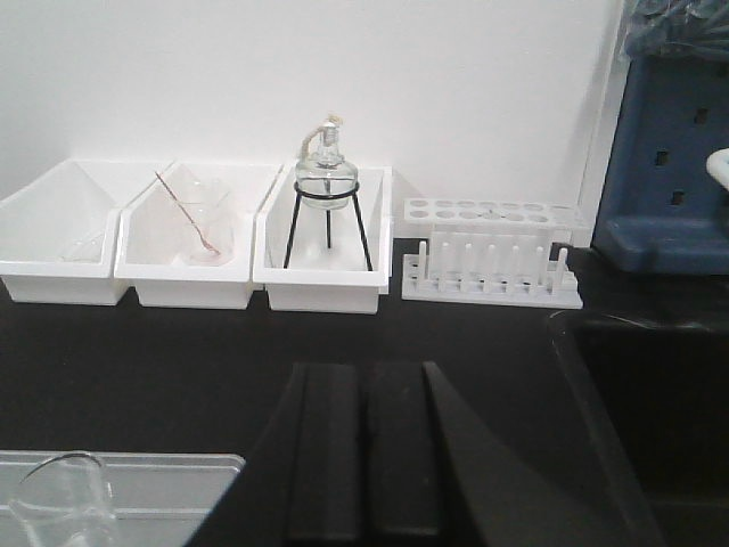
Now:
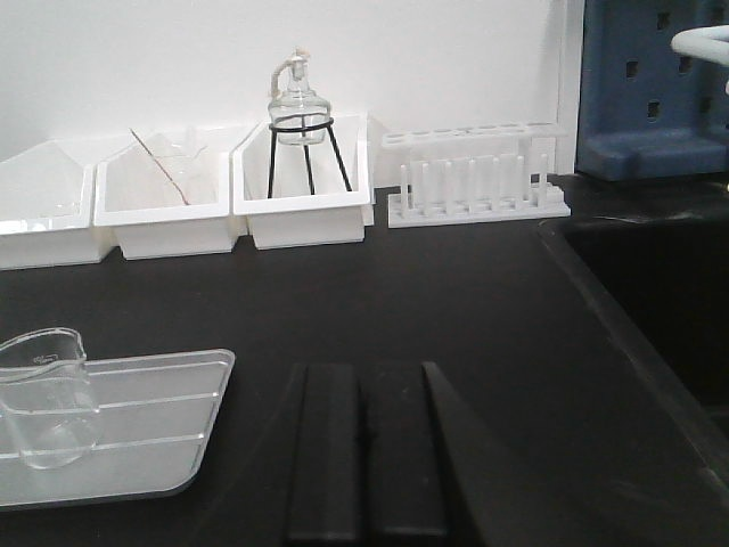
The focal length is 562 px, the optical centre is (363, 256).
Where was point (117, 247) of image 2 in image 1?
[133, 288]
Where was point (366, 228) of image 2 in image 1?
[380, 298]
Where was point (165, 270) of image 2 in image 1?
[181, 326]
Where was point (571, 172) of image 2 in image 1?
[586, 246]
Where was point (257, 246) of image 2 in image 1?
[272, 307]
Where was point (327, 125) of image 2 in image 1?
[352, 193]
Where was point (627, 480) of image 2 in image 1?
out of view
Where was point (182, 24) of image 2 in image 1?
[216, 64]
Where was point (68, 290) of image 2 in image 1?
[85, 340]
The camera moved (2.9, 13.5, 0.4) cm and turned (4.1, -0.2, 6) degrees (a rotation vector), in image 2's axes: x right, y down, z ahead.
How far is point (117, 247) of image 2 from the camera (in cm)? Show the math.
In image 1: (133, 288)
Lens distortion: small
Corrected for the turn = (133, 288) rotated by (-4.1, 0.2, -6) degrees = (140, 352)
Disparity in y = 352 - 247 = 105 px
Pixels from centre = 352 - 256 = 96 px
Depth = (focal length × move down - pixels from centre × move ahead) / disparity = (562 × 13.5 - 96 × 0.4) / 105 = (7587 - 38.4) / 105 = 7548.6 / 105 = 71.9 cm
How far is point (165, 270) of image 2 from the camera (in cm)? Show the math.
In image 1: (181, 326)
Lens distortion: small
Corrected for the turn = (181, 326) rotated by (-4.1, 0.2, -6) degrees = (191, 386)
Disparity in y = 386 - 270 = 116 px
Pixels from centre = 386 - 256 = 130 px
Depth = (focal length × move down - pixels from centre × move ahead) / disparity = (562 × 13.5 - 130 × 0.4) / 116 = (7587 - 52) / 116 = 7535 / 116 = 65.0 cm
